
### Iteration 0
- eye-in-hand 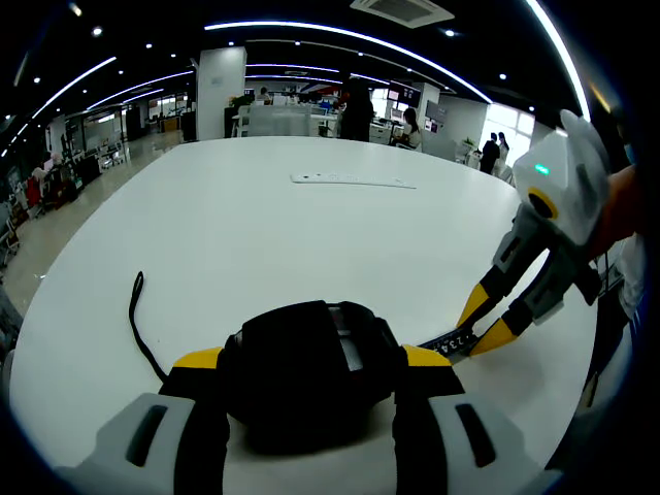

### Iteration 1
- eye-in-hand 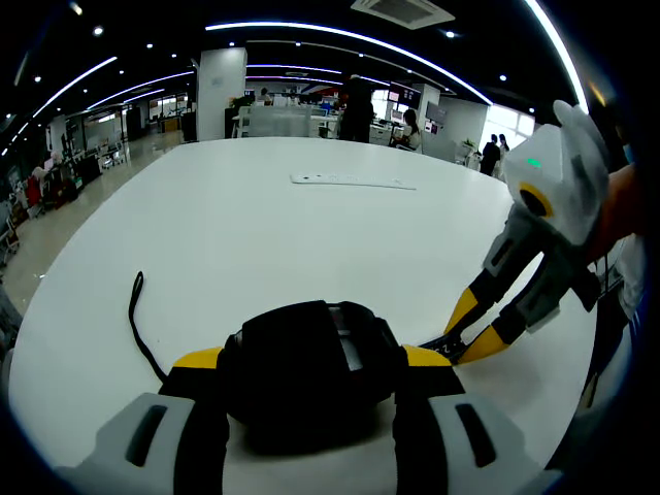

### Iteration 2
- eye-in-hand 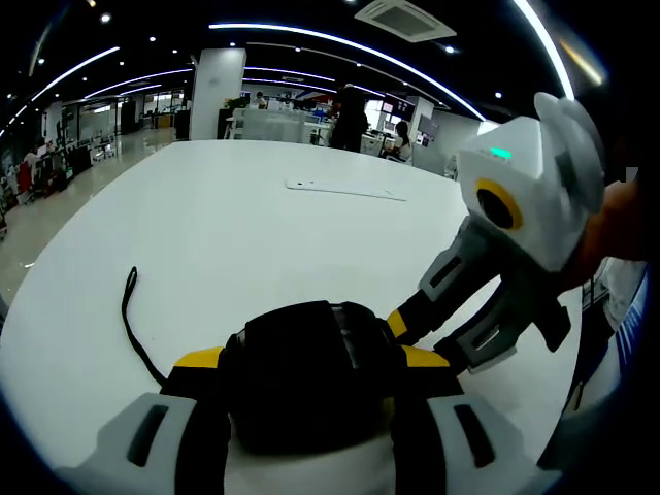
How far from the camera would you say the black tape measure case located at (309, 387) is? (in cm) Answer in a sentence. I'd estimate 6.5cm.
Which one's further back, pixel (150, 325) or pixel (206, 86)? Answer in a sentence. Pixel (206, 86) is more distant.
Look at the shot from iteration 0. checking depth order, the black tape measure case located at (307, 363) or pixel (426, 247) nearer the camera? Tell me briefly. The black tape measure case located at (307, 363), it seems.
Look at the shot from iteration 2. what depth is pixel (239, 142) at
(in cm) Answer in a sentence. That's 77.6cm.
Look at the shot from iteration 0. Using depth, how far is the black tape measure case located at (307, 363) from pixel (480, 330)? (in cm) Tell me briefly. Best guess: 20.5cm.
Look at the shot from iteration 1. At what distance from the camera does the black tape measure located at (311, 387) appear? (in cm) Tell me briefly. Somewhere near 6.9cm.
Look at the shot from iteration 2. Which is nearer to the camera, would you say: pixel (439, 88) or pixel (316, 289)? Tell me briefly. Going with pixel (316, 289).
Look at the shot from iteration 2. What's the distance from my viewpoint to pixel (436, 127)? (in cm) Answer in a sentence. Pixel (436, 127) sits about 365.5cm away.
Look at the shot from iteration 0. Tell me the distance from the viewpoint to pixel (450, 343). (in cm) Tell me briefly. Estimated at 14.7cm.
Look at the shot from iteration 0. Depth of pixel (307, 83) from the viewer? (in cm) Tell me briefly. 504.4cm or so.
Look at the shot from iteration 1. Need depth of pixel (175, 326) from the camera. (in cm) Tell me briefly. Roughly 14.4cm from the viewpoint.
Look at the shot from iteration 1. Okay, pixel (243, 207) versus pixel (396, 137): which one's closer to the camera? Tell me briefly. Closer: pixel (243, 207)
